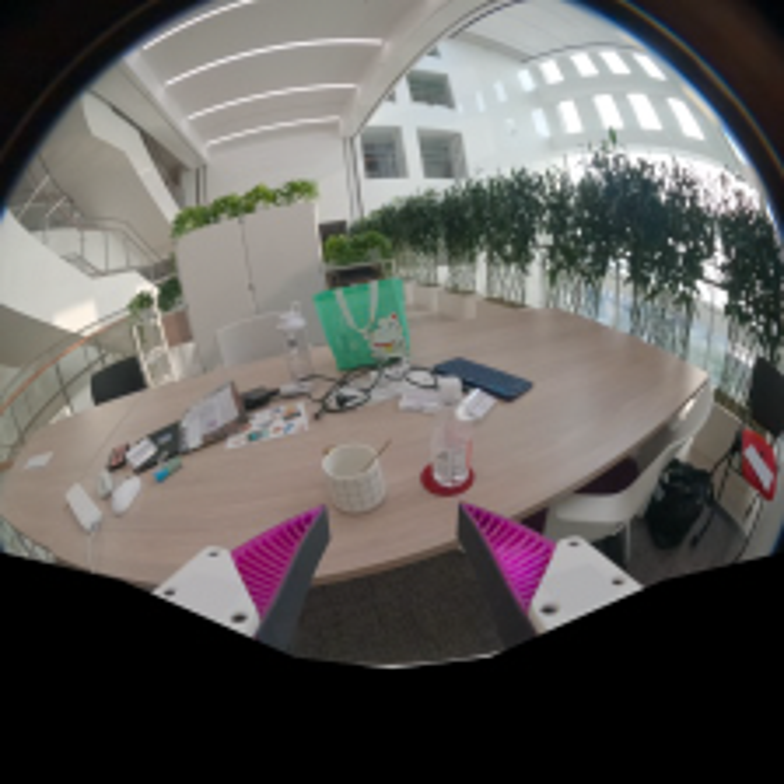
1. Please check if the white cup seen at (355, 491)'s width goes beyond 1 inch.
Yep.
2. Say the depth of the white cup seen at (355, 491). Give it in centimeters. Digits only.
41.8
